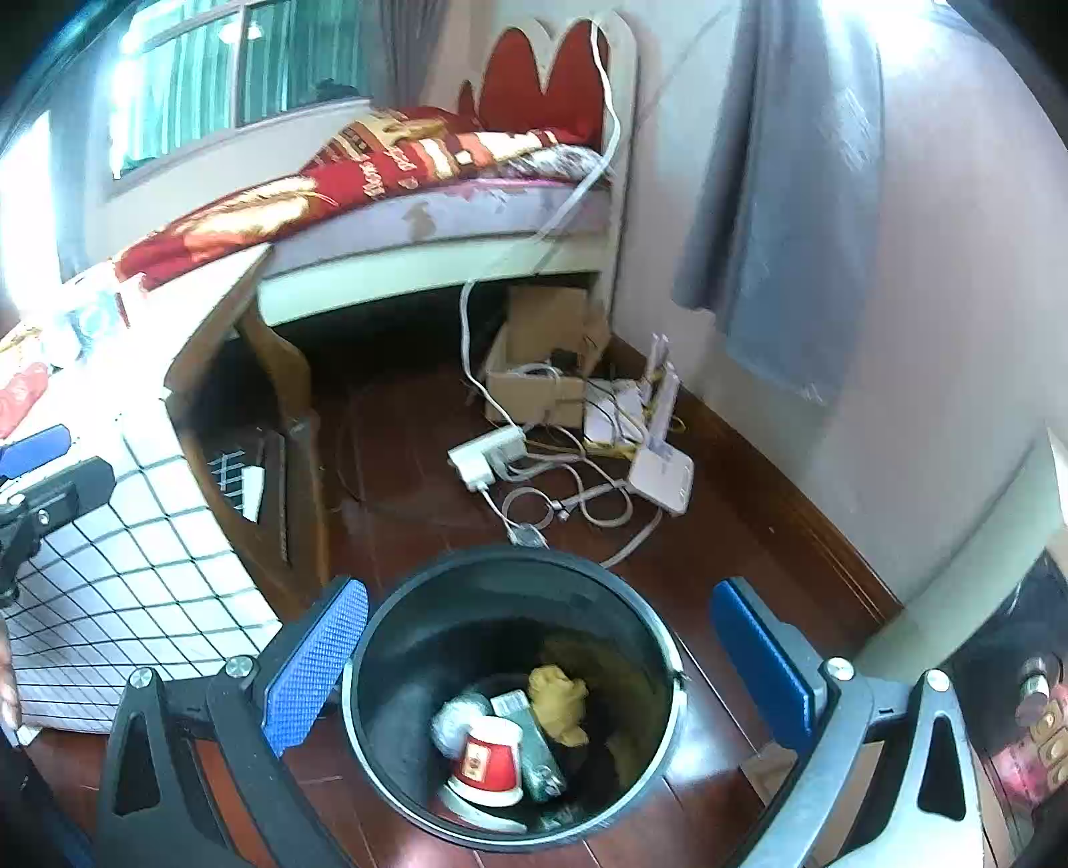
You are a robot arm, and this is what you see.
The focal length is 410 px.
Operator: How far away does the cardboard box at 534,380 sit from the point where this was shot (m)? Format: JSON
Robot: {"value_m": 0.789}
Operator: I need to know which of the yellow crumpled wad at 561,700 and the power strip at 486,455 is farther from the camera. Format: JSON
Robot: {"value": "power strip"}
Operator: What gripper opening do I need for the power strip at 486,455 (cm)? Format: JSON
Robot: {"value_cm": 8.5}
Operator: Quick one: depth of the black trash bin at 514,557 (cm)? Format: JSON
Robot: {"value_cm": 33.3}
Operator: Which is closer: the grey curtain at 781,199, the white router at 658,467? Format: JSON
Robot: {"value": "grey curtain"}
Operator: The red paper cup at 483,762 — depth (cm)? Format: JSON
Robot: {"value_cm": 31.8}
